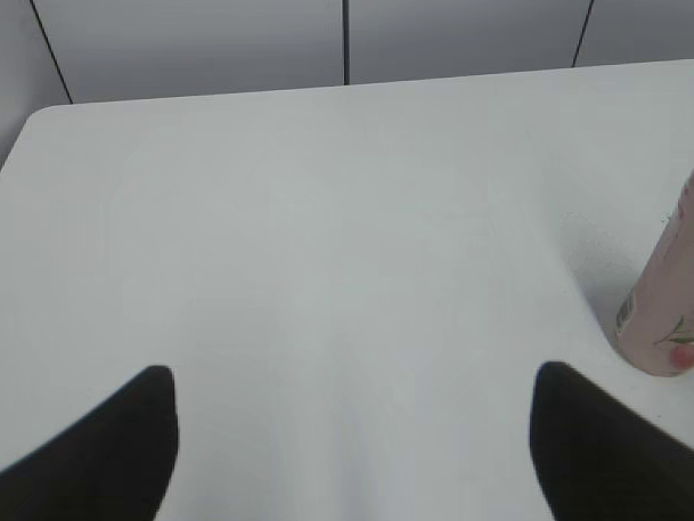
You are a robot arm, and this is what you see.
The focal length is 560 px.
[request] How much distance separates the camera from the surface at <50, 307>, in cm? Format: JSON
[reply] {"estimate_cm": 43.7}
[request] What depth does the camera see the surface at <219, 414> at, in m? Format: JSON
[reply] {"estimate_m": 0.376}
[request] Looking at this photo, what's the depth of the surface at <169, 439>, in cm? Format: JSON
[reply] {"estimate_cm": 11.5}
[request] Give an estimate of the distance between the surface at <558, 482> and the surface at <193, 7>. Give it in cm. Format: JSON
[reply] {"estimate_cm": 68.0}
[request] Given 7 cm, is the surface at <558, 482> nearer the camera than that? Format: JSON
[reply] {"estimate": false}
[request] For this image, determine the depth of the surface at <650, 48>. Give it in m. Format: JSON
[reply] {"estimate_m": 0.758}
